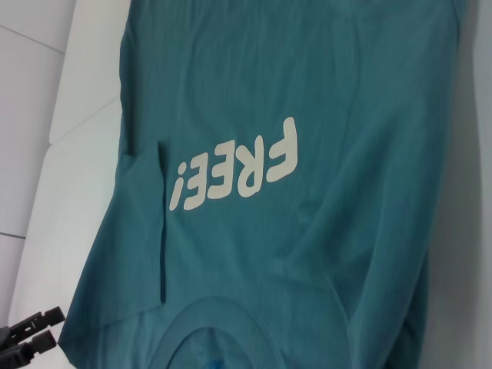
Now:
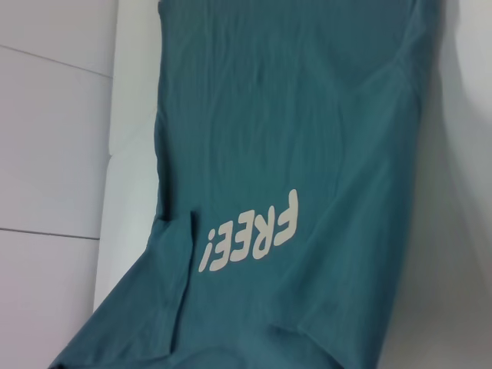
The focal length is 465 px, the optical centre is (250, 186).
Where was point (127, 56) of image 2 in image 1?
[86, 33]
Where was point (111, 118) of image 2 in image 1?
[57, 101]
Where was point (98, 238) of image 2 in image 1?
[24, 237]
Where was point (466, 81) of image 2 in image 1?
out of view
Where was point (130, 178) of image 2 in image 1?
[71, 177]
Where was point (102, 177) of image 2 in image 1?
[38, 167]
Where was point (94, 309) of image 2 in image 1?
[10, 320]
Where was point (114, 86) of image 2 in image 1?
[66, 64]
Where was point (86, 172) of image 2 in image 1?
[20, 159]
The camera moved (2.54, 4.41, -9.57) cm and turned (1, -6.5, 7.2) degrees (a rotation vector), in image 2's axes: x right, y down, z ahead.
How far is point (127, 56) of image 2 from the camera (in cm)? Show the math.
In image 1: (86, 33)
Lens distortion: small
Corrected for the turn = (86, 33) rotated by (-1, 6.5, -7.2) degrees = (127, 65)
Parallax in y = 65 - 56 = 9 px, too small to triangulate
Depth by eye: about 101.4 cm
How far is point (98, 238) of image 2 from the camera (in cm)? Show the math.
In image 1: (24, 237)
Lens distortion: small
Corrected for the turn = (24, 237) rotated by (-1, 6.5, -7.2) degrees = (94, 266)
Parallax in y = 266 - 238 = 28 px
Pixels from centre = 266 - 186 = 80 px
Depth = (focal length * move down - pixels from centre * move ahead) / parallax = (465 * 4.41 - 80 * (-9.57)) / 28 = (2050.65 - (-765.6)) / 28 = 2816.25 / 28 = 100.6 cm
